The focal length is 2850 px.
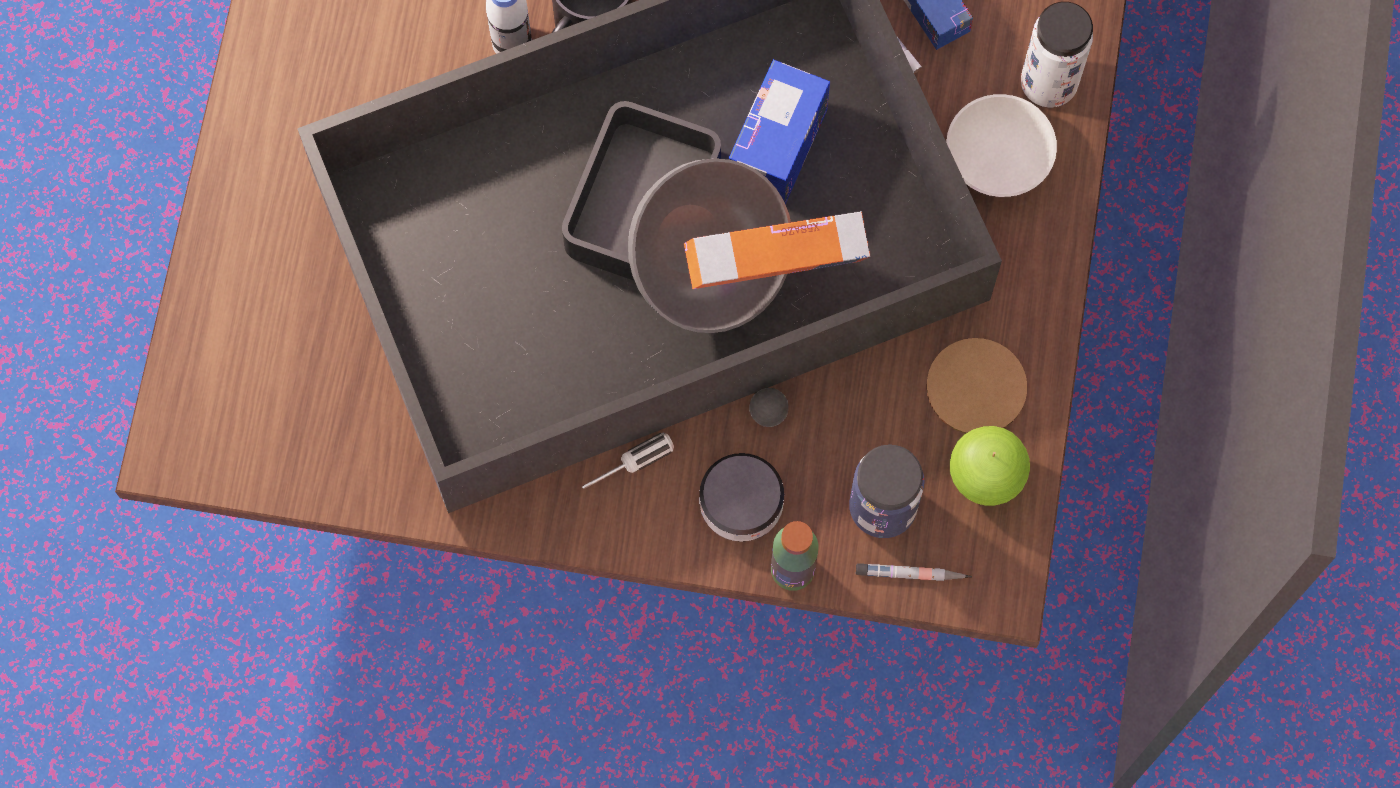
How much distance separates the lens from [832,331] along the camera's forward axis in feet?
9.26

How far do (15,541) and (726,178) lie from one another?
1.18 m

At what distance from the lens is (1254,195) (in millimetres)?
3032

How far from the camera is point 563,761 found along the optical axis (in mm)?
3474

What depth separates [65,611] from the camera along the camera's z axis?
3530mm

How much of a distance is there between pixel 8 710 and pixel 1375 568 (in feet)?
5.58

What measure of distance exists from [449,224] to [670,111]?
26.3cm

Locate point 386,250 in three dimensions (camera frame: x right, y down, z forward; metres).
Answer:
(-0.326, -0.149, 2.959)

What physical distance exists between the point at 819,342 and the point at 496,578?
2.761ft

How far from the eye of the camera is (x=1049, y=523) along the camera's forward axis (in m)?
2.88

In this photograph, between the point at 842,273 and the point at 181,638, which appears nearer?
the point at 842,273

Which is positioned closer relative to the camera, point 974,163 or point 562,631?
point 974,163

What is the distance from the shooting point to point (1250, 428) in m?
2.79

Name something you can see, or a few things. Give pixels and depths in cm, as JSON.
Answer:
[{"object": "can", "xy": [741, 497], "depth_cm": 284.8}, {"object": "bowl", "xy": [697, 214], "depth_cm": 289.7}]

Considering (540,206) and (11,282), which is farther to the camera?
(11,282)

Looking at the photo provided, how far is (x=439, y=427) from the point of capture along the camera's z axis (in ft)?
9.52

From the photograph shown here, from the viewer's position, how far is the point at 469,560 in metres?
3.55

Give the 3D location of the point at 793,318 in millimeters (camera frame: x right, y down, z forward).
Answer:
(96, -78, 2937)
